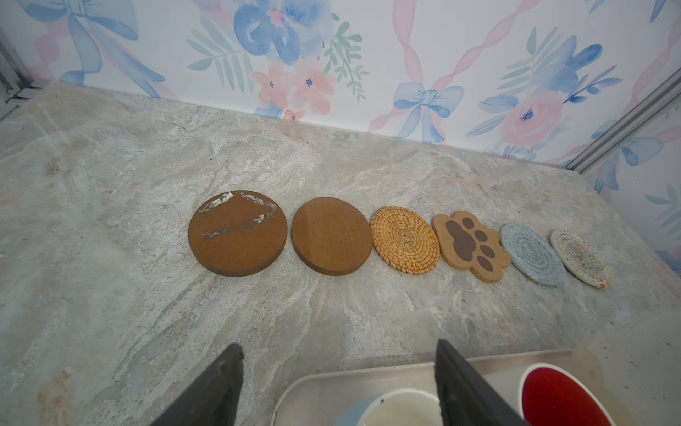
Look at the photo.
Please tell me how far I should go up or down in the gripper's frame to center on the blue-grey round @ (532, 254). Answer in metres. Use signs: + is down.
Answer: 0.133
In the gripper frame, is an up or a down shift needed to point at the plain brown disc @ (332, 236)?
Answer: down
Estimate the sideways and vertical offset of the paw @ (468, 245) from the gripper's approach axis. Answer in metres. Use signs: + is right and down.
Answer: [0.207, 0.108]
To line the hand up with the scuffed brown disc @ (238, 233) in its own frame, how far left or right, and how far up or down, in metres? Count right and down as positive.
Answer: [-0.109, 0.050]
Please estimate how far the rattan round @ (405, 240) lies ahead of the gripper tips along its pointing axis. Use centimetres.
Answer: 22.9
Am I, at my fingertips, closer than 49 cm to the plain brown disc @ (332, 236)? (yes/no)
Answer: Yes.
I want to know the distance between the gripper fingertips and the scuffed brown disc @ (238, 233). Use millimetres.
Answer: 217
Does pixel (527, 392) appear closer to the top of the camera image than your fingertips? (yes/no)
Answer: No.
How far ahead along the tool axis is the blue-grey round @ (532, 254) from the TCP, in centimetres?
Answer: 25.6
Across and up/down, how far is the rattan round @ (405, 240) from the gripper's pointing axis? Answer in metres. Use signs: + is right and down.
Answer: [0.104, 0.090]
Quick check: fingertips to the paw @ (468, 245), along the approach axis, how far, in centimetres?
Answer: 24.3
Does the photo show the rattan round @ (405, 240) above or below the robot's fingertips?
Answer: Above.
